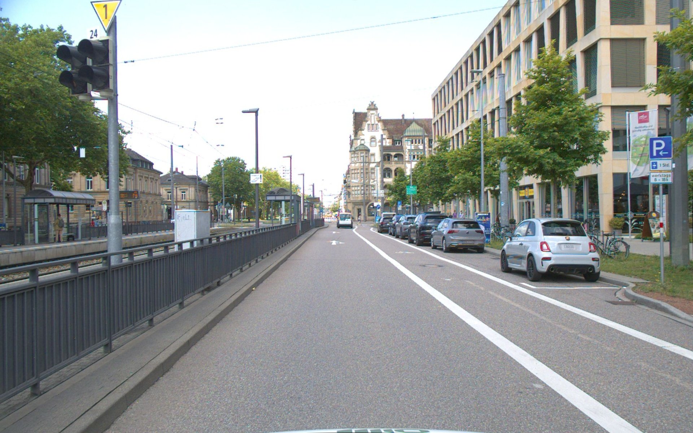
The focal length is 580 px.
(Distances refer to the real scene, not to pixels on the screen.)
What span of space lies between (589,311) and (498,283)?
161 inches

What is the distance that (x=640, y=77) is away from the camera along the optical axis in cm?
3405

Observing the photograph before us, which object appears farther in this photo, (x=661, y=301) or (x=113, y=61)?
(x=661, y=301)

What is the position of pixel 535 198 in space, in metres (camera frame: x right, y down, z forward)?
(14.18, -1.09, 44.98)

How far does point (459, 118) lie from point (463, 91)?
12.6ft

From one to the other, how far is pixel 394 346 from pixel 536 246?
8.39m

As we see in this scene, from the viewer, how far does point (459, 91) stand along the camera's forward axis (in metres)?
71.9

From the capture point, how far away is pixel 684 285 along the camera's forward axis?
12.5 m

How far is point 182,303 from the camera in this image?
8.59 metres

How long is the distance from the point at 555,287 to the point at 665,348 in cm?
619

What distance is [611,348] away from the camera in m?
6.99

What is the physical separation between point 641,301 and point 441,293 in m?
3.71

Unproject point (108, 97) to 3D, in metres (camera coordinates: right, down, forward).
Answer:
(-2.68, -1.20, 6.41)

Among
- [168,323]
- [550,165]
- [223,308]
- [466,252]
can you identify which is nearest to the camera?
[168,323]

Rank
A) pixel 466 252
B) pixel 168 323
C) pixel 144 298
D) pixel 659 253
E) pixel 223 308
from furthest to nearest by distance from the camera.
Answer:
pixel 466 252, pixel 659 253, pixel 223 308, pixel 168 323, pixel 144 298

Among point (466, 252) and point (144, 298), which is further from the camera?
point (466, 252)

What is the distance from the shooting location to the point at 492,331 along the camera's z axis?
25.9ft

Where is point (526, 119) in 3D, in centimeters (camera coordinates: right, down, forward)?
(803, -408, 2683)

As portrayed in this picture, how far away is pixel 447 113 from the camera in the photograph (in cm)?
7994

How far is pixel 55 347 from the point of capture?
4.65 m

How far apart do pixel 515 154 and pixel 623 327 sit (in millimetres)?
16417

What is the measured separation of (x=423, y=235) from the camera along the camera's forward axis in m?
29.8

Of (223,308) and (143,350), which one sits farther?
(223,308)
